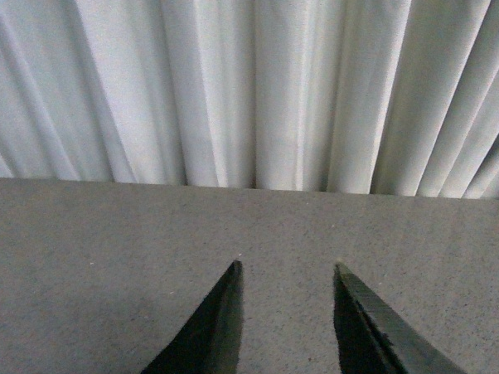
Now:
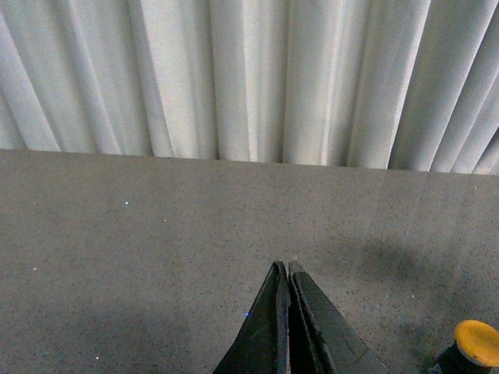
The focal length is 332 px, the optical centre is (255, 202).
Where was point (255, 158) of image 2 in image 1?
[225, 185]
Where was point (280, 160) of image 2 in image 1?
[253, 186]
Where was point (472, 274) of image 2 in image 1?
[460, 330]
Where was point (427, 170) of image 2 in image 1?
[412, 195]
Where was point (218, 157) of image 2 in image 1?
[185, 184]
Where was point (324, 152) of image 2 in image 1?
[299, 177]
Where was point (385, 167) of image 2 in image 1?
[366, 193]
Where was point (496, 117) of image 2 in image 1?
[487, 138]
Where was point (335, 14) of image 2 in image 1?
[302, 26]
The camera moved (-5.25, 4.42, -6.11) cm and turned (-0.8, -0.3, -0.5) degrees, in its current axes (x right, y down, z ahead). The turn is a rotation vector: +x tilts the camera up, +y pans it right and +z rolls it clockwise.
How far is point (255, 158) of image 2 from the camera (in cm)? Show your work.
In image 1: (225, 185)
Lens distortion: small
With the camera's turn undone = (225, 185) rotated by (0.8, 0.3, 0.5) degrees = (227, 180)
Shift in x = 227 − 255 = -28 px
Pixels from centre = 227 − 255 = -28 px
Depth = (focal length × move right − pixels from centre × move ahead) ÷ shift = (332 × (-5.25) − (-28) × (-6.11)) ÷ (-28) = (-1743 − 171.08) ÷ (-28) = -1914.08 ÷ (-28) = 68.4 cm
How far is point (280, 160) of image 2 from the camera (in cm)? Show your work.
In image 1: (253, 186)
Lens distortion: small
With the camera's turn undone = (253, 186) rotated by (0.8, 0.3, 0.5) degrees = (255, 181)
Shift in x = 255 − 280 = -25 px
Pixels from centre = 255 − 255 = 0 px
Depth = (focal length × move right − pixels from centre × move ahead) ÷ shift = (332 × (-5.25) − 0 × (-6.11)) ÷ (-25) = (-1743 − 0) ÷ (-25) = -1743 ÷ (-25) = 69.7 cm
